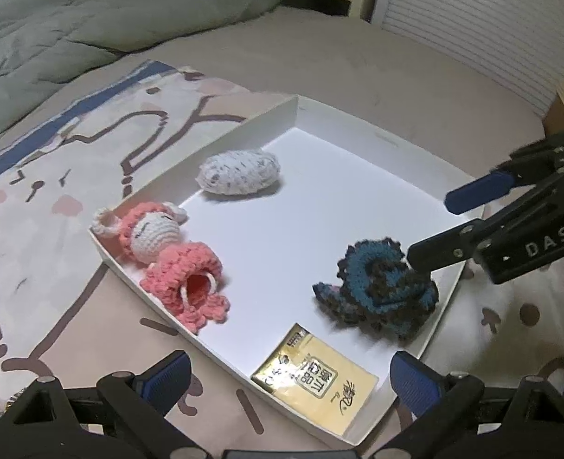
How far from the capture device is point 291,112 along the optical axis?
451 millimetres

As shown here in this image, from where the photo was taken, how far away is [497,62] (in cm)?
81.5

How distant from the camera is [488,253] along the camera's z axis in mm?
133

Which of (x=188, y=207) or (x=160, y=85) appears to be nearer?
(x=188, y=207)

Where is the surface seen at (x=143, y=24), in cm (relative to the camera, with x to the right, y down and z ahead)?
(-32.1, -49.1, 66.4)

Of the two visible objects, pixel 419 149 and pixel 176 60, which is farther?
pixel 176 60

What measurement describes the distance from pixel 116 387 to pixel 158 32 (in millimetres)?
851

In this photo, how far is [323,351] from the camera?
0.753 feet

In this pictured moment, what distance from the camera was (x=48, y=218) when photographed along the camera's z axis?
1.073 feet

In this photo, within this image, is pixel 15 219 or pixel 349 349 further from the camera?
pixel 15 219

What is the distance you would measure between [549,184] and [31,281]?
404 millimetres

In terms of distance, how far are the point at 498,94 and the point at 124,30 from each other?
37.93 inches

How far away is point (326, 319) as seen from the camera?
278mm

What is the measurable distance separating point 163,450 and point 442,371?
0.844 feet

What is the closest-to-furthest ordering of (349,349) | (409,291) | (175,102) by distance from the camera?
(409,291)
(349,349)
(175,102)

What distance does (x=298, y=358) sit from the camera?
0.743ft

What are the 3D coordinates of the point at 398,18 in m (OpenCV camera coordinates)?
(0.365, -0.698, 0.932)

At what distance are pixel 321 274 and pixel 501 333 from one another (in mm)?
184

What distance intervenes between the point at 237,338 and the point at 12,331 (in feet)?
0.699

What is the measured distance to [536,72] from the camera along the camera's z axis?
74.4 cm

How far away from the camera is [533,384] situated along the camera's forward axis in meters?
0.073

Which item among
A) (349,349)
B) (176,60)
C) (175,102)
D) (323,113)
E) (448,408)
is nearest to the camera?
(448,408)

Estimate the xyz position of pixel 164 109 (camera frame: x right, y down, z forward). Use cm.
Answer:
(-17.4, -18.3, 47.9)
